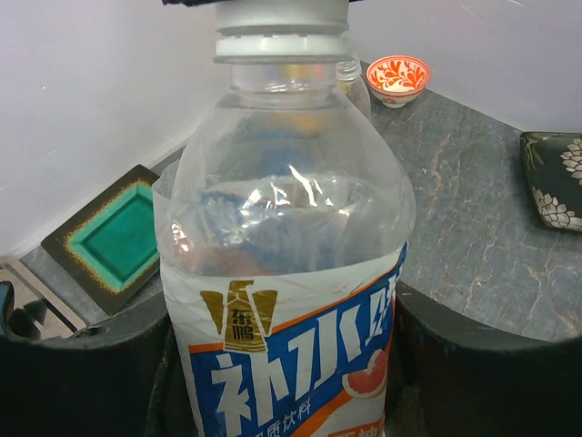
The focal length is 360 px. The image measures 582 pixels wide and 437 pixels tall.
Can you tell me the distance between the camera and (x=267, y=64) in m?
0.076

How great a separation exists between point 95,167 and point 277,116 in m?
0.648

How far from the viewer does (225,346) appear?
7.3cm

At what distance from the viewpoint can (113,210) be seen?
1.961 feet

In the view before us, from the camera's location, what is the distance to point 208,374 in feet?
0.252

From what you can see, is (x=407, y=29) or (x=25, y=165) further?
(x=407, y=29)

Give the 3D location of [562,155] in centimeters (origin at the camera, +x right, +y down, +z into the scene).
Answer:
(42.1, -10.2, 55.7)

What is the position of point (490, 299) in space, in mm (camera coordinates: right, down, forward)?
(252, 104, 458)

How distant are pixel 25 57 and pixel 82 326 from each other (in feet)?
1.217

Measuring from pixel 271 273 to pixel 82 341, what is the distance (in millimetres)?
38

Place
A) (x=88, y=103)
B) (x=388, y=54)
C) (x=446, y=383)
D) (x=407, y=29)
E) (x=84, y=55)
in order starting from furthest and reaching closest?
(x=388, y=54)
(x=407, y=29)
(x=88, y=103)
(x=84, y=55)
(x=446, y=383)

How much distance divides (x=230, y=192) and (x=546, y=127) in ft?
2.456

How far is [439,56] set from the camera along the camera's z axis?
0.699 m

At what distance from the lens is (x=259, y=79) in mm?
79

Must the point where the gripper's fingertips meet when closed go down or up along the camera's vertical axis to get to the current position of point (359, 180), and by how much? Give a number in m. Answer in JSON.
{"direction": "up", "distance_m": 0.027}

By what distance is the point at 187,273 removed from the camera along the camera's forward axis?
72mm

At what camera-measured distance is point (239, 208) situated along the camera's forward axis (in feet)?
0.231

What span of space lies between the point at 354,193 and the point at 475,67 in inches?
28.56

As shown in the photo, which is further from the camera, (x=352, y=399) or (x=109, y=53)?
(x=109, y=53)

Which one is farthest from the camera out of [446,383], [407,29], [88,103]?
[407,29]

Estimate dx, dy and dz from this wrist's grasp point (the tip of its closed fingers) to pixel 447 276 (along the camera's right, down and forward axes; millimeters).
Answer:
(207, 58, 333)

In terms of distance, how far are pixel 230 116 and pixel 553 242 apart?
0.557 metres

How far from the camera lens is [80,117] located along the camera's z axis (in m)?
0.560

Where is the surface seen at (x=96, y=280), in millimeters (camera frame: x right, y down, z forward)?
(-293, 90, 518)

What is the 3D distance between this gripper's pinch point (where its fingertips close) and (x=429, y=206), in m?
0.452

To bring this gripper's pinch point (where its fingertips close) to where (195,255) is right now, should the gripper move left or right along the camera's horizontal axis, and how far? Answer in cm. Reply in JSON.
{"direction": "left", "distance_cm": 1.9}

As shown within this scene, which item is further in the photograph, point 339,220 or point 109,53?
point 109,53
